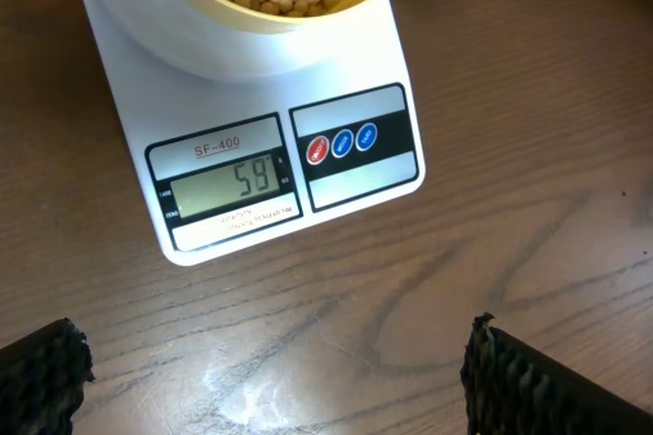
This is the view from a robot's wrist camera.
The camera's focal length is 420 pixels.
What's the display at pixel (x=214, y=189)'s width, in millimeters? 18 millimeters
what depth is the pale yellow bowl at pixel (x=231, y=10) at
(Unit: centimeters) 14.3 centimeters
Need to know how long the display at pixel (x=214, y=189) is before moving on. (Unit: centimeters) 5.1 centimeters
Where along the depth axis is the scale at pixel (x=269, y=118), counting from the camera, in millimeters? 209 millimeters
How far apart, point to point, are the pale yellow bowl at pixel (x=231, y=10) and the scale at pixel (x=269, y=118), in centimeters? 7.1 centimeters
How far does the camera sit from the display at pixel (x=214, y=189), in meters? 0.206 meters
